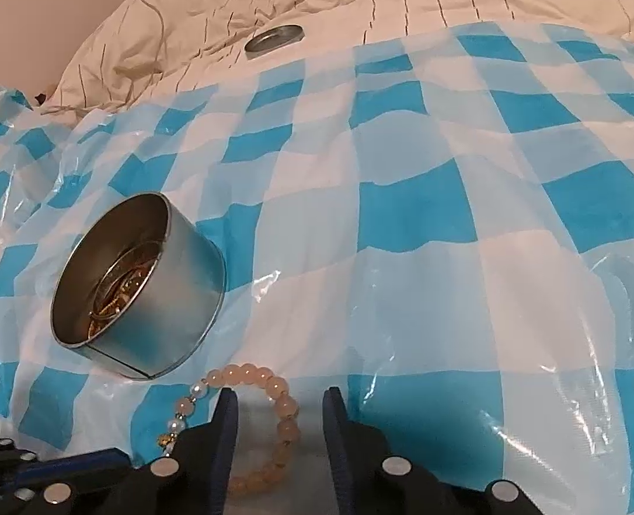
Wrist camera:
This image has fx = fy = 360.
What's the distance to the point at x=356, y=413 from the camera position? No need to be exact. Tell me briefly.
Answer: 0.12 metres, roughly.
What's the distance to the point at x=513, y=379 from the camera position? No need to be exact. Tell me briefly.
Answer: 0.10 metres, roughly.
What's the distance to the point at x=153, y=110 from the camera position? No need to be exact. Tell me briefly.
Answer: 0.37 metres, roughly.
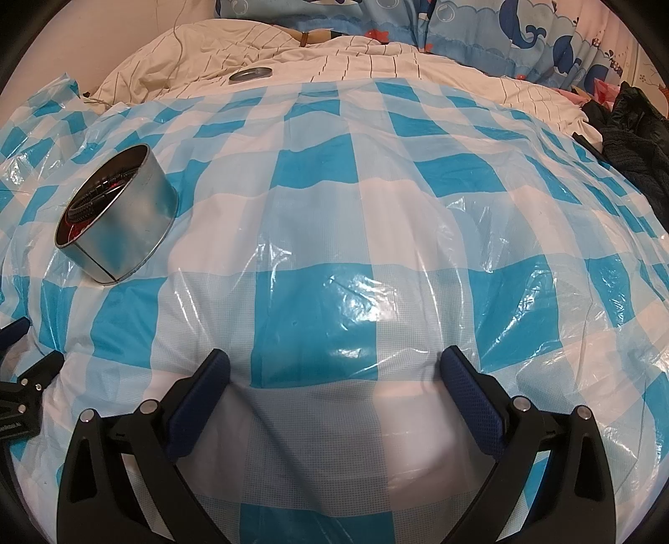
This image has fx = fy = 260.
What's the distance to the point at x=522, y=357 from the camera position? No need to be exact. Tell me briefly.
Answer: 0.10 metres, roughly.
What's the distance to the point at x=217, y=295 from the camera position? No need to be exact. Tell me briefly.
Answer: 0.11 metres, roughly.
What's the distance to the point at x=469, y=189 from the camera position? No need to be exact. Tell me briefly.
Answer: 0.15 metres, roughly.
